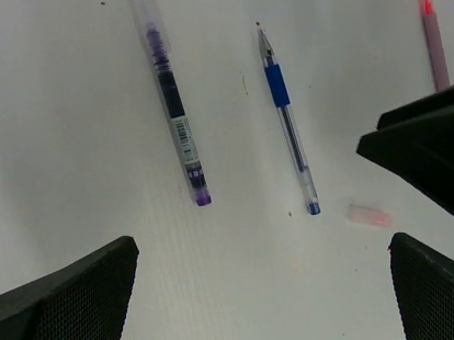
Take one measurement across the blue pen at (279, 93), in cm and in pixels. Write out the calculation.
Actual span ≈ 14.4 cm
Endpoints: (258, 23), (315, 214)
Apparent span = √((315 − 258)² + (214 − 23)²) = 199 px
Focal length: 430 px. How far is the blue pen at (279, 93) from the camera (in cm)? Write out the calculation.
Distance from the camera = focal length × actual span / apparent span = 430 × 14.4 / 199 = 31.1 cm
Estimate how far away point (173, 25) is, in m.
0.27
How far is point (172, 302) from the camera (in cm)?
27.5
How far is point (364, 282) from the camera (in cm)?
36.0
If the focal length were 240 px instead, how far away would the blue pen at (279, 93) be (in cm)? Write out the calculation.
Distance from the camera = focal length × actual span / apparent span = 240 × 14.4 / 199 = 17.4 cm
